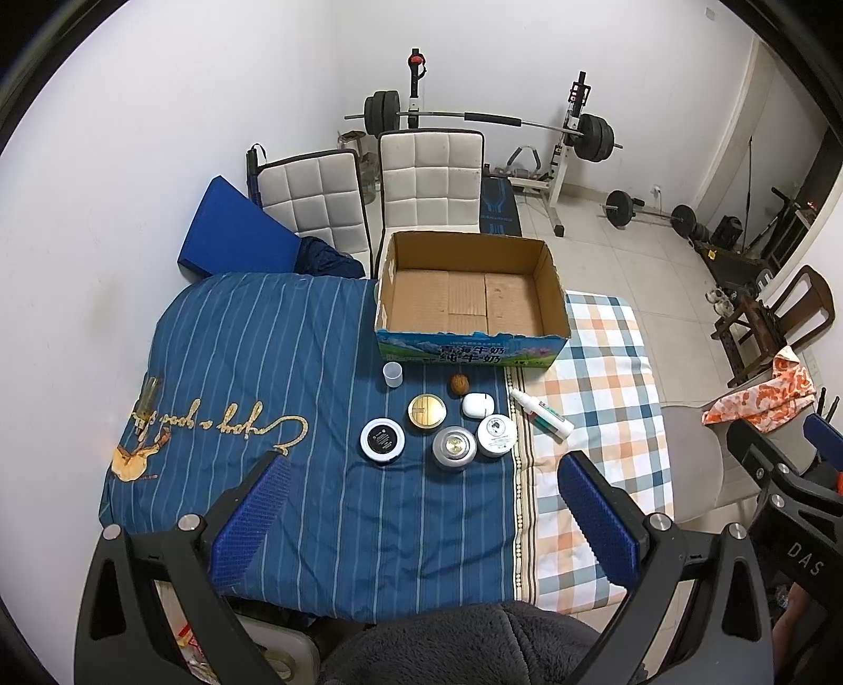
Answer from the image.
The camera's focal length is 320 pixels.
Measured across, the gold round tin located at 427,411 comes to 63 mm.
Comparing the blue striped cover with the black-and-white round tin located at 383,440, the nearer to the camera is the black-and-white round tin.
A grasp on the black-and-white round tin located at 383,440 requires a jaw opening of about 73 mm.
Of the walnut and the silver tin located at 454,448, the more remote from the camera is the walnut.
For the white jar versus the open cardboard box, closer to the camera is the white jar.
